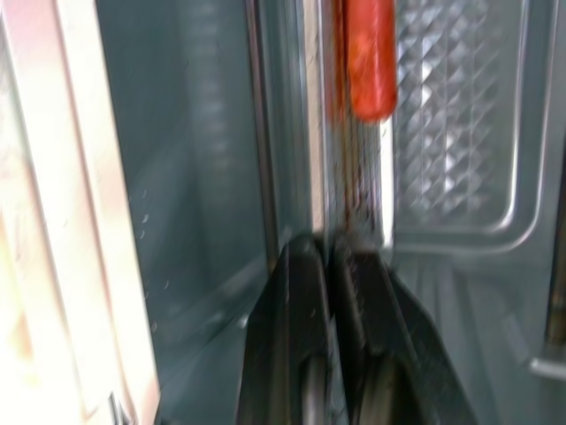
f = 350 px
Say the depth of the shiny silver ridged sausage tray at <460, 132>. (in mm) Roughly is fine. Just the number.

279

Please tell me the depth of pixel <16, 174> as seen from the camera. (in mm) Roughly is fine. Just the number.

89

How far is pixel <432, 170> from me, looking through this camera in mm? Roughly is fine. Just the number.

294

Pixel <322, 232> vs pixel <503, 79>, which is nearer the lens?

pixel <322, 232>

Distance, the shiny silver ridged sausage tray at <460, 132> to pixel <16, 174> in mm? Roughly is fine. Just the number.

292

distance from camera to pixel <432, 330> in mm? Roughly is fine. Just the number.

61

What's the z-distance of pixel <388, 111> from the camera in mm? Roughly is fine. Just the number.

89

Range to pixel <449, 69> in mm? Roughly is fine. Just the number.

273

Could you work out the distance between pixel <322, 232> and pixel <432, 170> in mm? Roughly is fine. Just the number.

247

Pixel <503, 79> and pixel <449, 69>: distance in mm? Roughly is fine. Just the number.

40

